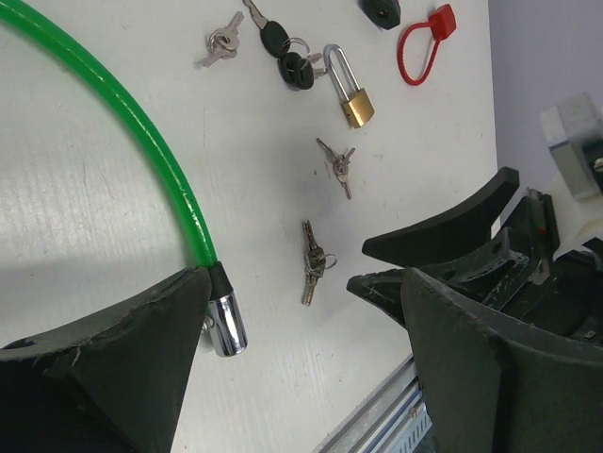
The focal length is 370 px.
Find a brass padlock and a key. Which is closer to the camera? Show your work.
Brass padlock: at (356, 106), depth ≈ 33.2 cm
Key: at (273, 35), depth ≈ 26.5 cm
Comparison: 26.5 < 33.2
Closer to the camera: key
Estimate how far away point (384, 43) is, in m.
0.384
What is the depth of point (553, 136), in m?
0.170
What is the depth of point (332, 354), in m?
0.331
